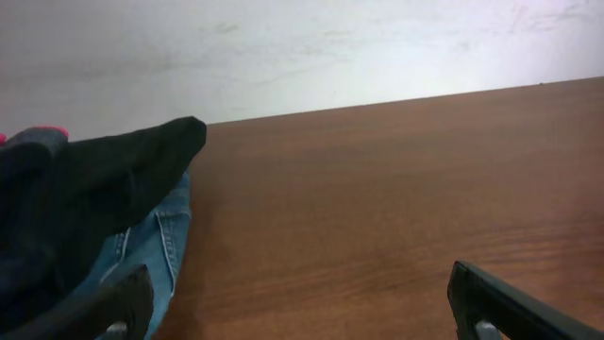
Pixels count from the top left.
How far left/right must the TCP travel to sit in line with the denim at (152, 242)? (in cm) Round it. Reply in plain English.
Estimate: 15 cm left.

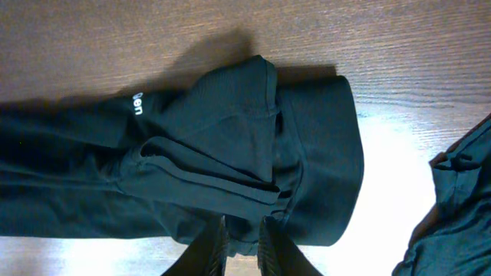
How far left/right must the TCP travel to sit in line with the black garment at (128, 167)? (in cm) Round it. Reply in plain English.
Estimate: 11 cm left.

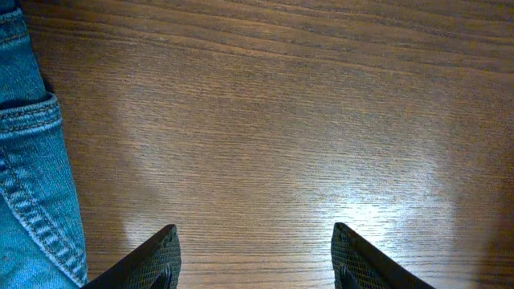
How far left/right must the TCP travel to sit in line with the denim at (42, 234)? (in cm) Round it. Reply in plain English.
Estimate: 12 cm left.

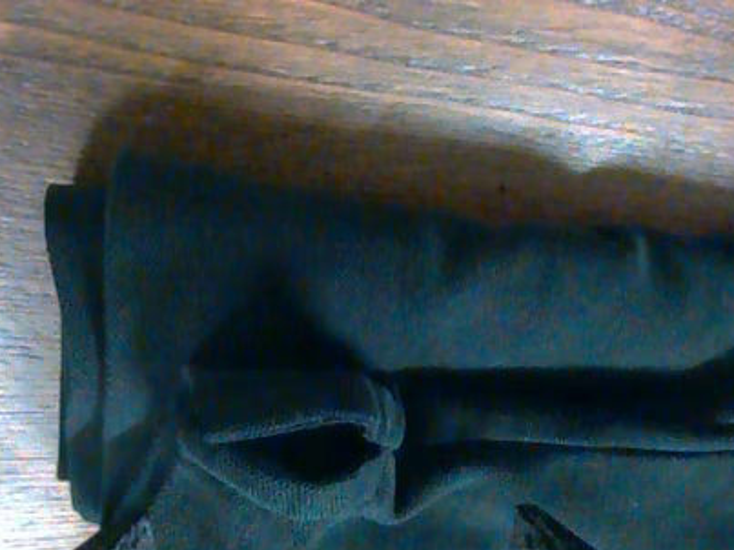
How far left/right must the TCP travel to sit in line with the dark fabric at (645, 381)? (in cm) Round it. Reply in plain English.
Estimate: 8 cm right.

